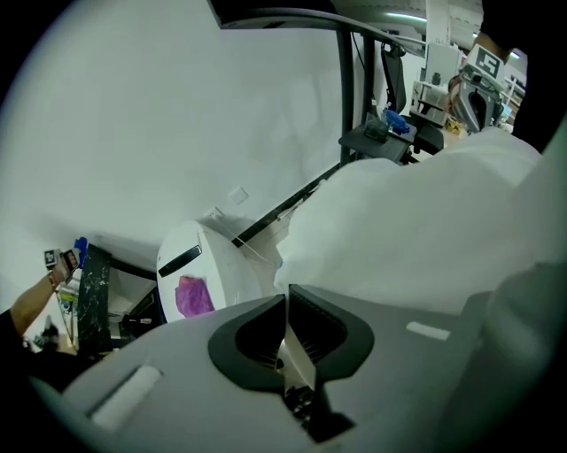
What's the 3D distance pixel [181, 148] to pixel [259, 159]?
=> About 383 mm apart.
What's the 3D distance pixel [267, 144] to pixel [220, 158]?
=> About 253 mm apart.
What's the 3D distance pixel [191, 159] to pixel [299, 295]?
=> About 653 mm apart.
Where along the depth axis is pixel [191, 159], counting from the camera?
=> About 476 mm from the camera.
Which is the closer of the two, pixel [259, 159] or pixel [181, 148]?
=> Pixel [181, 148], I think.
I want to know how far pixel [299, 295] is from the camera.
=> Maybe 95 mm.
Who's farther from the camera here, pixel [267, 144] or pixel [268, 271]?
=> Pixel [268, 271] lies farther out.
